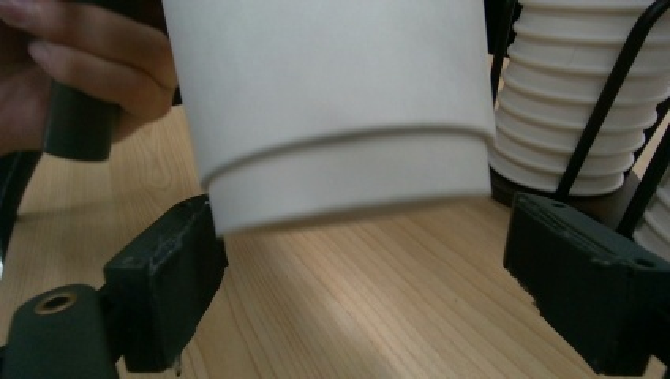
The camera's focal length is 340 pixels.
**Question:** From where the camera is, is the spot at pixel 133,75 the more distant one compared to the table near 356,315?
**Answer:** no

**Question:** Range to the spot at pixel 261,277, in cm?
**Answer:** 18.8 centimeters

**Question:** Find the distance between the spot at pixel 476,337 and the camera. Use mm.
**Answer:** 154 millimeters

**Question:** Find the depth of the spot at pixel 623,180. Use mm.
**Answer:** 212 millimeters

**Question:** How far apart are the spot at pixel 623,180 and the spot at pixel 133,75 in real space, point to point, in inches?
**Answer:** 10.7 inches

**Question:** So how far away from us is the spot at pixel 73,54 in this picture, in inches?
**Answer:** 4.7 inches

